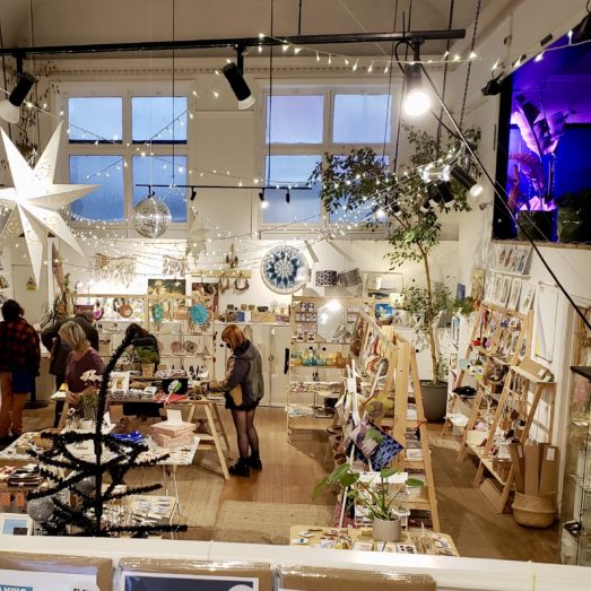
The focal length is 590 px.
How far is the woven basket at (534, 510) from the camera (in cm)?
464.8
